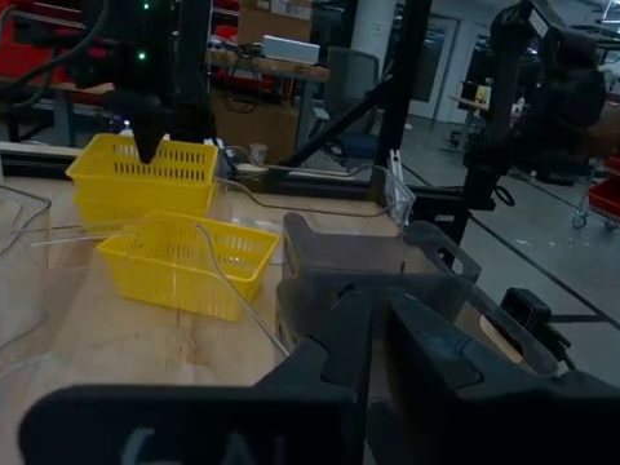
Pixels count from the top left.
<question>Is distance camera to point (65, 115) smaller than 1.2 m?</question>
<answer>No.</answer>
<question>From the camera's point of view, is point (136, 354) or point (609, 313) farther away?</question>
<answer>Point (609, 313).</answer>
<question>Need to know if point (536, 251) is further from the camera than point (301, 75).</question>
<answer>Yes.</answer>
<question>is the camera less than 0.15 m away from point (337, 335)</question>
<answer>Yes.</answer>
